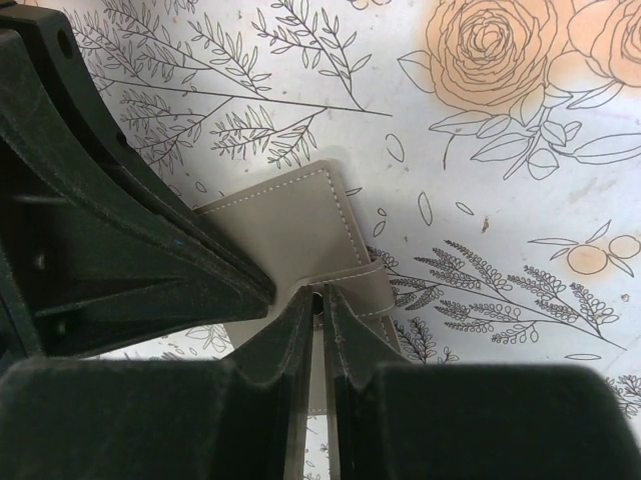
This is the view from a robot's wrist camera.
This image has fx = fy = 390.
From the lens, the spot at <274, 296> is about 16.9cm away.
The depth of the spot at <482, 218> is 13.8cm.
When the spot at <347, 275> and the spot at <33, 164> are compared by distance to the camera, the closer is the spot at <33, 164>.
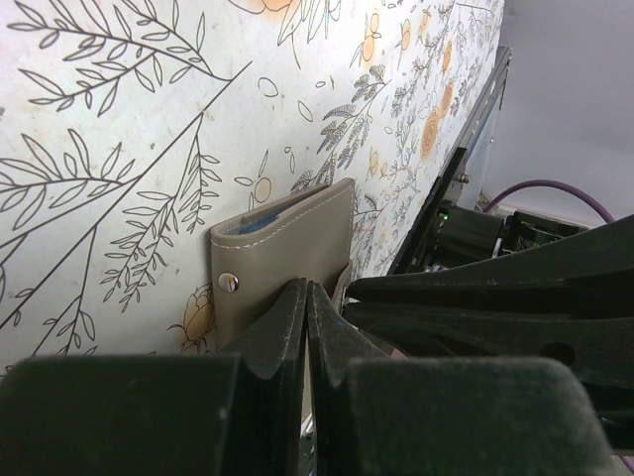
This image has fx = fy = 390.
From the lens, the spot at <275, 356> is about 7.6cm away.
The depth of the spot at <599, 108> is 50.7cm.
When the spot at <151, 297> and the spot at <363, 66> are compared by distance to the camera, the closer is the spot at <151, 297>.
